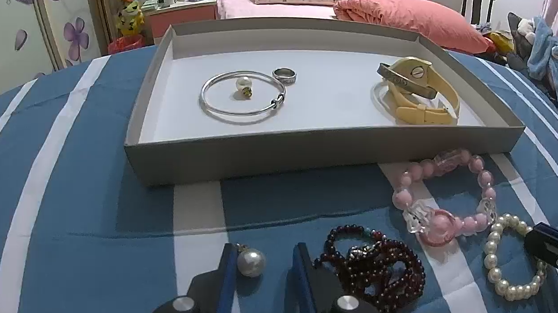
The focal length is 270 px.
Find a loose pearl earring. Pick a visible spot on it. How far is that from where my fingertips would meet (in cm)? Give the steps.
Where the fingertips would meet: at (265, 256), depth ≈ 13.1 cm
Loose pearl earring: at (251, 263), depth ≈ 12.0 cm
Ahead = object depth - fingertip depth = 12.0 - 13.1 = -1.1 cm
Right of the fingertips ≈ -0.6 cm
Down from the fingertips ≈ 0.1 cm
Total distance = √(ahead² + right² + down²) = √((-1.1)² + (-0.6)² + 0.1²) = 1.3 cm
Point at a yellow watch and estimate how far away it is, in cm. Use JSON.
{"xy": [422, 115], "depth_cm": 18.5}
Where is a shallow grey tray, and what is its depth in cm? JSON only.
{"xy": [311, 162], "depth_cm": 16.0}
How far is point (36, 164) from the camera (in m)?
0.168
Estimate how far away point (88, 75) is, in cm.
25.9
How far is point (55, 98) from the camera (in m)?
0.233
